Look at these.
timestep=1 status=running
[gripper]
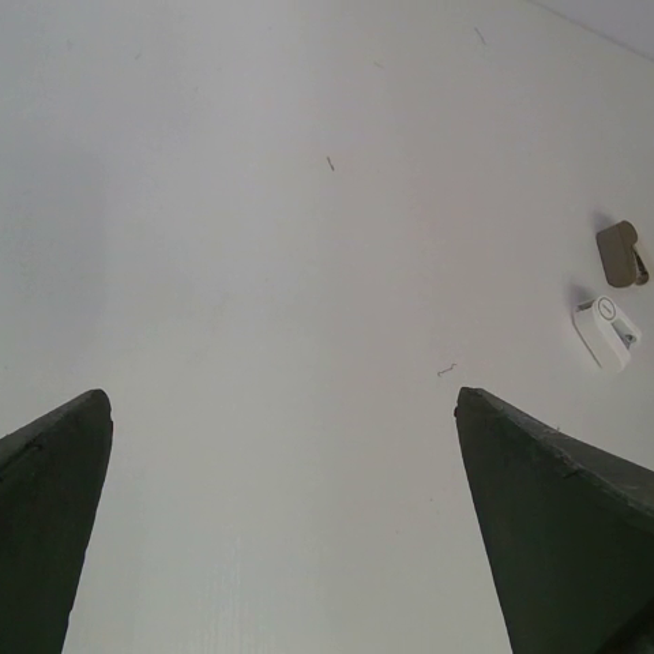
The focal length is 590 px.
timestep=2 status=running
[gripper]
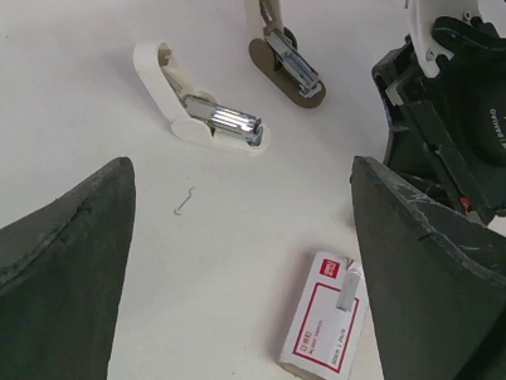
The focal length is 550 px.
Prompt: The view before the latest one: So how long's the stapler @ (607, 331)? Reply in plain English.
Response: It's 6.4 cm long.

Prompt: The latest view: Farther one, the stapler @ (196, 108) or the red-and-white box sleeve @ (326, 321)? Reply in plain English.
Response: The more distant is the stapler.

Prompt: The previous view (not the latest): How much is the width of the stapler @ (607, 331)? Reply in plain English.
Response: About 4.5 cm, judging by the image.

